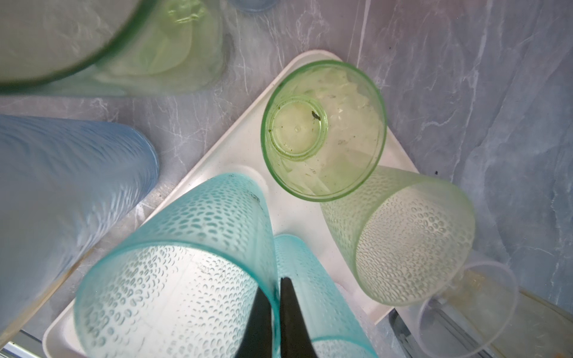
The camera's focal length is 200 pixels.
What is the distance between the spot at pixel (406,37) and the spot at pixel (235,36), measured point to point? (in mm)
~157 mm
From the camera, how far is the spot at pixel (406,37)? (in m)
Roughly 0.187 m from the viewpoint.
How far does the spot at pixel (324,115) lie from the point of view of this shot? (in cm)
I'd estimate 17.9 cm.
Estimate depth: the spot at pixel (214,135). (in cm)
18.2 cm or so.
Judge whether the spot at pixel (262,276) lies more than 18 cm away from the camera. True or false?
false
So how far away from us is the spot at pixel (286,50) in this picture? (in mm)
About 174 mm.
